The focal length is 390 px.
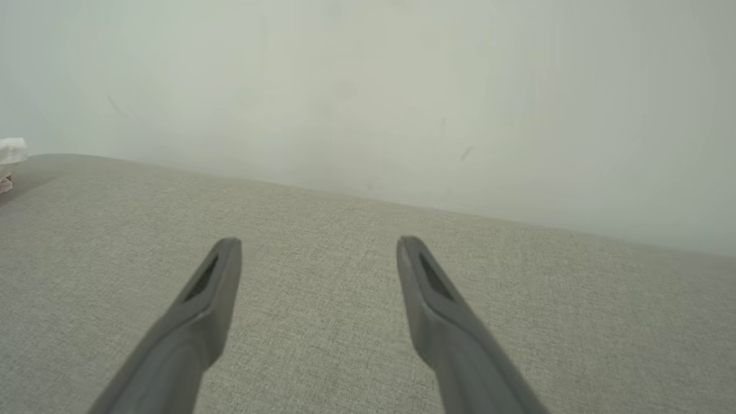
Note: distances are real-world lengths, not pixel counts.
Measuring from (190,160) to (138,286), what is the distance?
1.295ft

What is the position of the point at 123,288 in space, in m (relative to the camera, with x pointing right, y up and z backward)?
(-0.169, -0.056, -0.252)

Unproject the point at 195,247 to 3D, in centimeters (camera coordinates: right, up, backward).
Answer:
(-13.4, -3.2, -29.0)

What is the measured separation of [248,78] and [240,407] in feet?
1.384

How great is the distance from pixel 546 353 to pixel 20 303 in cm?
33.5

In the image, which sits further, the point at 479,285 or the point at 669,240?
the point at 669,240

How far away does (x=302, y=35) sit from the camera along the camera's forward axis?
1.476ft

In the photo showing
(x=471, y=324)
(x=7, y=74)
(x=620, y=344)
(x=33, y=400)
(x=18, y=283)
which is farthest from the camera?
(x=7, y=74)

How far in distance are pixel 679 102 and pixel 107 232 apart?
53.3 centimetres

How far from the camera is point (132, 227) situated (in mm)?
313

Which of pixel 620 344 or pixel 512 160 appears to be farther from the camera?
pixel 512 160

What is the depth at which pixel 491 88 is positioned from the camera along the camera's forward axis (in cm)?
42.6

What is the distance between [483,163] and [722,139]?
0.220 m

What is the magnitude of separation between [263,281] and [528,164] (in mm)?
335

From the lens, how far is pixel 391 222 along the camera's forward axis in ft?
1.131

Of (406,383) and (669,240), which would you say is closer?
(406,383)

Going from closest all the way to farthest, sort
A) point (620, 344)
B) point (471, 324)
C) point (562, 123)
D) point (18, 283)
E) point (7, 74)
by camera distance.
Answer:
point (471, 324), point (620, 344), point (18, 283), point (562, 123), point (7, 74)

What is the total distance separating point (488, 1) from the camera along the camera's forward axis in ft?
1.264

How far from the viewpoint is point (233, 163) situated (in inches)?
22.86

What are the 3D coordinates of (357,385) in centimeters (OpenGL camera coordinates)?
(-0.6, -9.3, -20.2)

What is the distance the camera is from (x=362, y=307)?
247mm

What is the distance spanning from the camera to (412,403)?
0.196m

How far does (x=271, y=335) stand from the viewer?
0.224 metres
